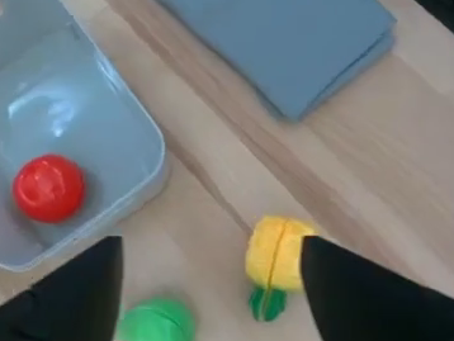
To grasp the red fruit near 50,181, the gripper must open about 5.2 centimetres.
